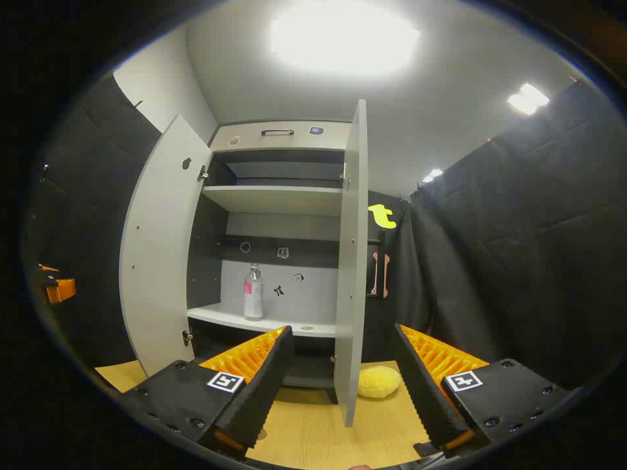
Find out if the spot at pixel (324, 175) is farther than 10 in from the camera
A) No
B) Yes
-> B)
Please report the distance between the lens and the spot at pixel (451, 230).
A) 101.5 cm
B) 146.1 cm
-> A)
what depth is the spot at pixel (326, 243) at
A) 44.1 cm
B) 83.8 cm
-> B)
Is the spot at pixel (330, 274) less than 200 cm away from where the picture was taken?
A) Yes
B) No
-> A)
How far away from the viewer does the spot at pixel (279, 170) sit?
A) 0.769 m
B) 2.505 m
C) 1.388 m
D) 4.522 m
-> A)
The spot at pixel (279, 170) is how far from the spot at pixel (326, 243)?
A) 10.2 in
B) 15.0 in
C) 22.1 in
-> B)
